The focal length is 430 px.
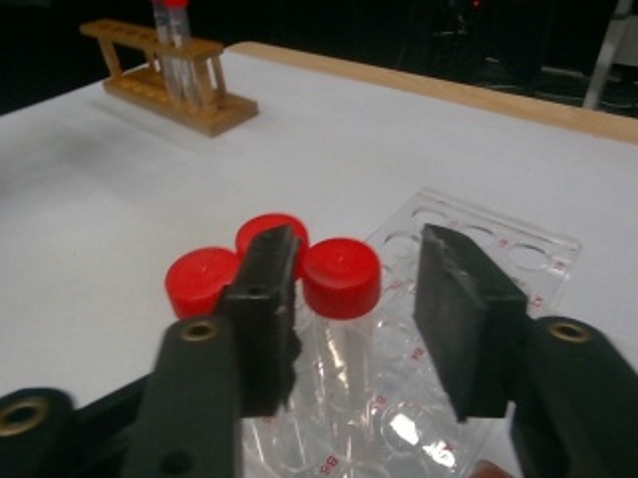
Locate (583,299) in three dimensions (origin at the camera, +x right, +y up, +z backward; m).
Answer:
(0.154, -0.036, -0.253)

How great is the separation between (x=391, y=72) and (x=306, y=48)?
4.147ft

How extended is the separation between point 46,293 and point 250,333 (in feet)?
0.923

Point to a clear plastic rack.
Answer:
(491,239)

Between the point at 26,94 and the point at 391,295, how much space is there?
3.407 feet

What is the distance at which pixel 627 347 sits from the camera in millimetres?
227

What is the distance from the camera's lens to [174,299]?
8.6 cm

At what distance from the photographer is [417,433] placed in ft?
0.437

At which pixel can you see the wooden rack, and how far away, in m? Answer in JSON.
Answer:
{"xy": [172, 76], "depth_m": 0.459}

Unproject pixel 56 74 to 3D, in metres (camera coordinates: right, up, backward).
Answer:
(-0.621, 0.390, -1.011)

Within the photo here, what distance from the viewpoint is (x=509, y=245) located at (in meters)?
0.191

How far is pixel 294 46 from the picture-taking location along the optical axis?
1.710 m

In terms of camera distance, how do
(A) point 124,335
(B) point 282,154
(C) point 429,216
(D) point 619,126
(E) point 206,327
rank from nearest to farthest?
(E) point 206,327 < (C) point 429,216 < (A) point 124,335 < (B) point 282,154 < (D) point 619,126

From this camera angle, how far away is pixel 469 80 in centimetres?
202.2

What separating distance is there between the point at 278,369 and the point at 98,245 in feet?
0.980

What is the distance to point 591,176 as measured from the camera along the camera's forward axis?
1.131 feet

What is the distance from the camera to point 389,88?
0.507 m

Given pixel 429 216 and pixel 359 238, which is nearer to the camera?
pixel 429 216

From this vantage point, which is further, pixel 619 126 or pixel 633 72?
pixel 633 72
